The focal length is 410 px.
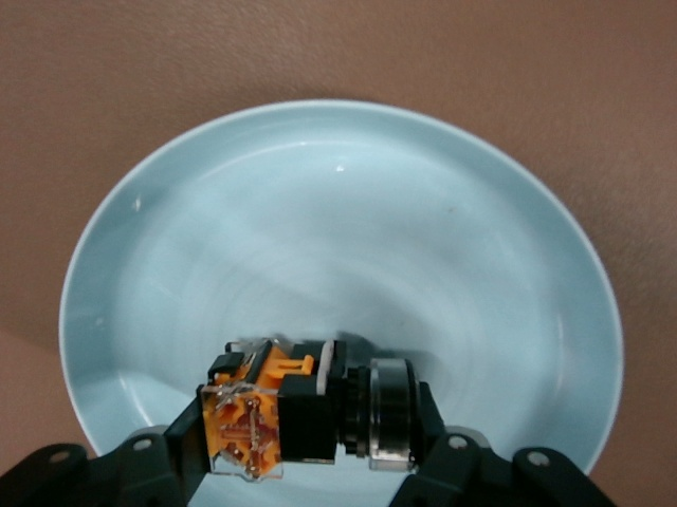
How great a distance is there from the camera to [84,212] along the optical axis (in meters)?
0.147

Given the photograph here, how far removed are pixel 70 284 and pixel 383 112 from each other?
0.111m

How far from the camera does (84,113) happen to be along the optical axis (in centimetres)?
13.6

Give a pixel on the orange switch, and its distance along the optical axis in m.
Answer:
(255, 417), 0.122 m

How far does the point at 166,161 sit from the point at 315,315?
7.0cm

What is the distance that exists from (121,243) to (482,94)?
125 mm

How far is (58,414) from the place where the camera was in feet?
0.581

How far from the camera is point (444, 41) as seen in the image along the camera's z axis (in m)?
0.121

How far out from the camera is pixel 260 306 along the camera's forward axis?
14.8 centimetres

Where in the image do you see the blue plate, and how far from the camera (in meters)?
(349,233), 0.137 meters

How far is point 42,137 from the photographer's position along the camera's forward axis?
0.457ft

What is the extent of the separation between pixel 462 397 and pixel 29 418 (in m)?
0.186

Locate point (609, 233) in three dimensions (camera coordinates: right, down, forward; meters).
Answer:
(0.089, -0.008, 0.136)

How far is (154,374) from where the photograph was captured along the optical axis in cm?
15.8

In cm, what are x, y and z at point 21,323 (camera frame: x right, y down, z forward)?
(-12.9, 2.7, 16.4)

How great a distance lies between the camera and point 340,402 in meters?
0.124

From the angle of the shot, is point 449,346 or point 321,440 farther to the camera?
point 449,346

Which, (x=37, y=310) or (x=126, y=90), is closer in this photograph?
(x=126, y=90)

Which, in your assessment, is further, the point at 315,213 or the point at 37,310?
the point at 37,310
